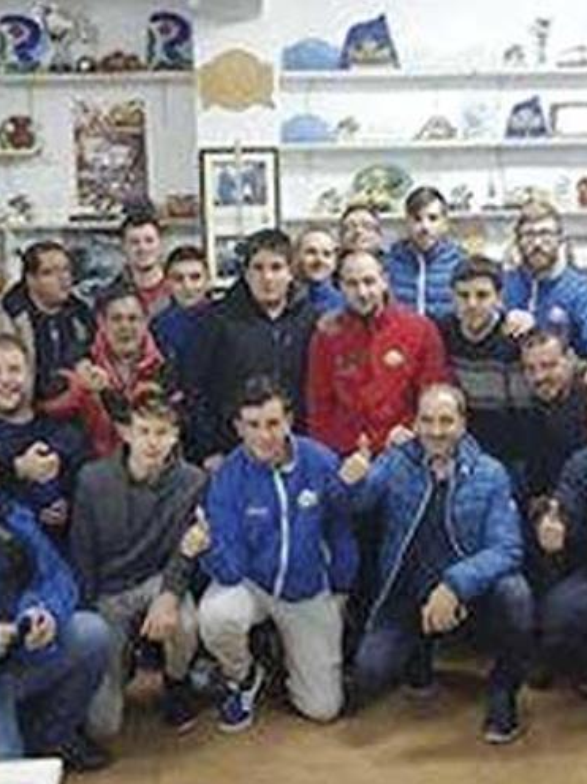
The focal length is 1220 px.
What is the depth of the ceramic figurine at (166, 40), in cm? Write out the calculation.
Endpoints: (168, 11), (168, 70)
True size: about 26.7 cm
Size in the image = 70 - 11 = 59 px
Depth = focal length * true size / size in the image = 1220 * 26.7 / 59 = 552.1 cm
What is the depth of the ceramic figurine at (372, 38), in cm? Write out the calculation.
Endpoints: (339, 56), (398, 56)
True size: about 25.4 cm
Size in the image = 398 - 339 = 59 px
Depth = focal length * true size / size in the image = 1220 * 25.4 / 59 = 525.2 cm
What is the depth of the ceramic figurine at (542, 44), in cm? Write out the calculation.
Endpoints: (544, 16), (537, 64)
True size: about 21.2 cm
Size in the image = sqrt((544 - 537)^2 + (64 - 16)^2) = 49 px
Depth = focal length * true size / size in the image = 1220 * 21.2 / 49 = 527.8 cm
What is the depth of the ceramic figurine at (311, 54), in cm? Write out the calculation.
Endpoints: (281, 55), (340, 55)
True size: about 25.5 cm
Size in the image = 340 - 281 = 59 px
Depth = focal length * true size / size in the image = 1220 * 25.5 / 59 = 527.3 cm
